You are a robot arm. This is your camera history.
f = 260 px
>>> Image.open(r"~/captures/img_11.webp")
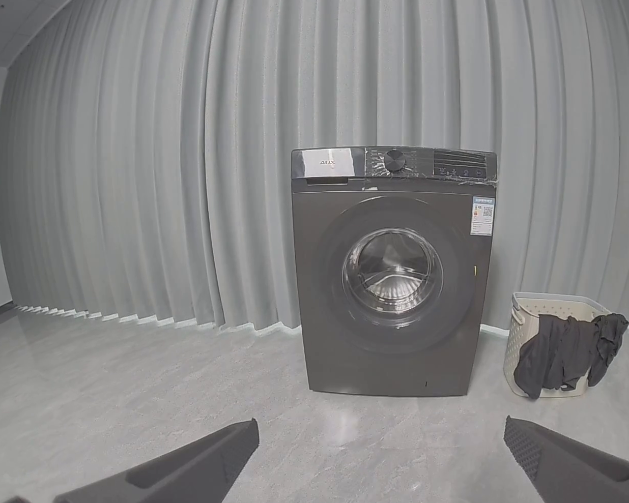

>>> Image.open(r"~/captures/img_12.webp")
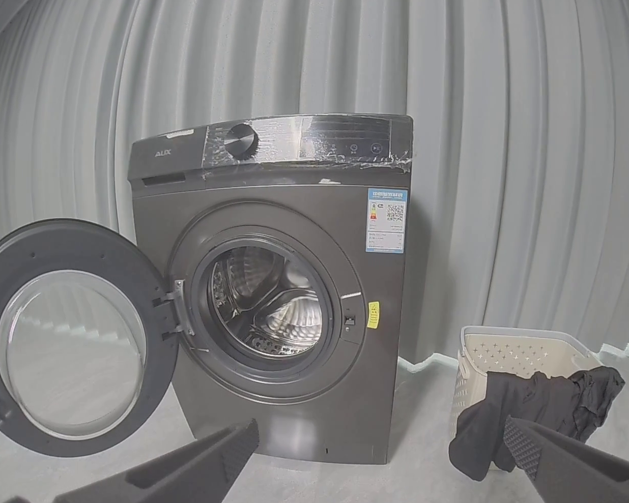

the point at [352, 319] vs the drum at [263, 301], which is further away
drum at [263, 301]
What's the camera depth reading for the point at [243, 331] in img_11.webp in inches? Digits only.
58.9
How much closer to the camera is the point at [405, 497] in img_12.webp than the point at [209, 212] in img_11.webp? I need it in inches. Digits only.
37.4
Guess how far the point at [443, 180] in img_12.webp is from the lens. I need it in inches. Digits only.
34.8
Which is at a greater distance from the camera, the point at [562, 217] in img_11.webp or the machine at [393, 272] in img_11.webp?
point at [562, 217] in img_11.webp
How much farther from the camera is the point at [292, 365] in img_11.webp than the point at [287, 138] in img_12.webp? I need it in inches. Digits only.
26.2
